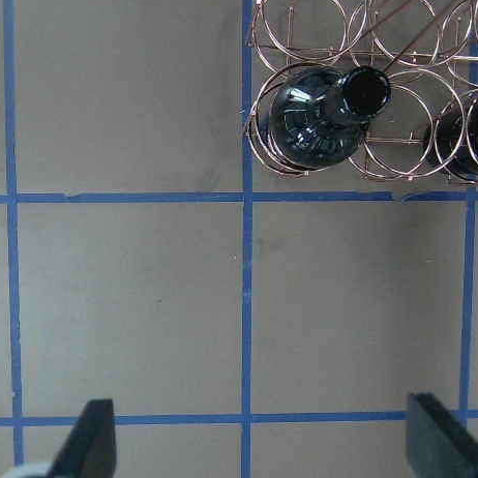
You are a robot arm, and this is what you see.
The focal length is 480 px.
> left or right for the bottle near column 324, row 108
Right.
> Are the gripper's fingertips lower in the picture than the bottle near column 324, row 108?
Yes.
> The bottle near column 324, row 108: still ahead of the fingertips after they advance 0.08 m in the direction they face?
Yes.
